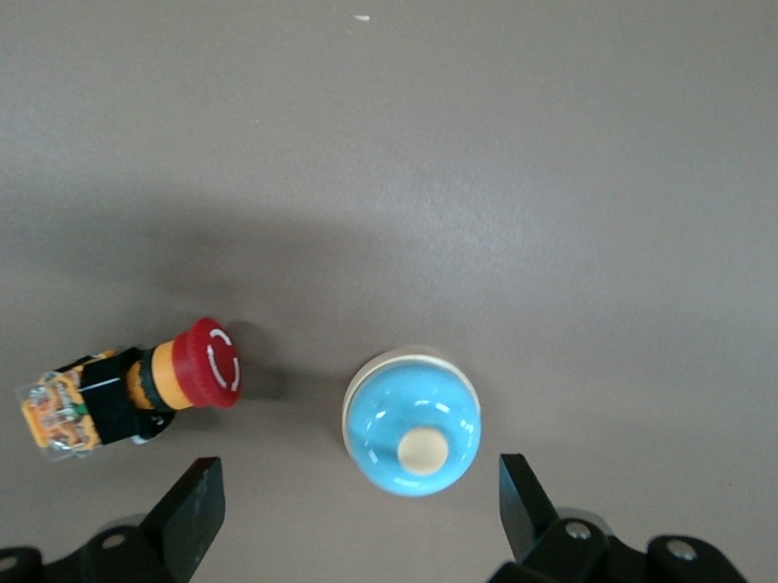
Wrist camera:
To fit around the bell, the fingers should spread 6.1 centimetres.
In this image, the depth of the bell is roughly 18.9 centimetres.
